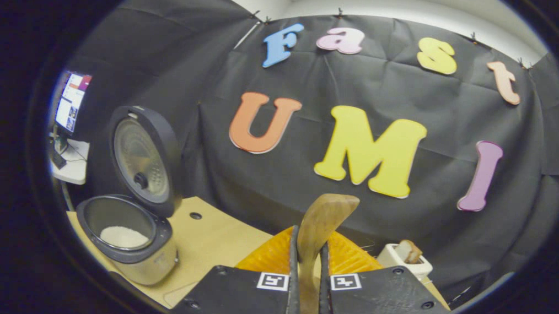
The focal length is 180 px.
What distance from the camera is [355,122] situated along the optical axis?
0.60 m

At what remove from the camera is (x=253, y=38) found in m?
0.96

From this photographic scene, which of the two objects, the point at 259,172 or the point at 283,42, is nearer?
the point at 259,172

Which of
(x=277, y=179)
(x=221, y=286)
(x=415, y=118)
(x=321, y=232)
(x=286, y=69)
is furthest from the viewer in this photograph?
(x=286, y=69)

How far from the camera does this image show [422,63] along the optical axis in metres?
0.49

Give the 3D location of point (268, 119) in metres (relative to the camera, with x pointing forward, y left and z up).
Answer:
(0.772, 0.051, 0.183)

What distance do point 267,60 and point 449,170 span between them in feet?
3.33

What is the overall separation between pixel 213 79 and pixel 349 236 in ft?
3.67

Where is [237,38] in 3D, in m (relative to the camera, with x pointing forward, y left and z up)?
(0.935, 0.314, 0.881)

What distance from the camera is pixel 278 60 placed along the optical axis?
83.7 cm

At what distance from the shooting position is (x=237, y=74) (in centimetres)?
91.9

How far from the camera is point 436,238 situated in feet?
1.29

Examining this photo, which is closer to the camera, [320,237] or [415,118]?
[320,237]

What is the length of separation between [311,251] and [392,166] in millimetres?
536

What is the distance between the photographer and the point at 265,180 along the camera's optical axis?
719 millimetres

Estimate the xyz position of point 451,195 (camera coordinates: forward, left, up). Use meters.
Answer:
(0.380, -0.554, -0.143)

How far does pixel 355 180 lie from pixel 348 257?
0.52m

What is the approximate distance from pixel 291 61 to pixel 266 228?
89.6 cm

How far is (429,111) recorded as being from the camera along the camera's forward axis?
0.47 m

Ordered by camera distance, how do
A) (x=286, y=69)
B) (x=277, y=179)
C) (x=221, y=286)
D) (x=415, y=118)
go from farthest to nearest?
(x=286, y=69) > (x=277, y=179) > (x=415, y=118) > (x=221, y=286)

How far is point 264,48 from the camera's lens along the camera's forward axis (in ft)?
3.02

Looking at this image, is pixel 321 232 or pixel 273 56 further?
pixel 273 56

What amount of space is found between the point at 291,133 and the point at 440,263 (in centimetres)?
87.7
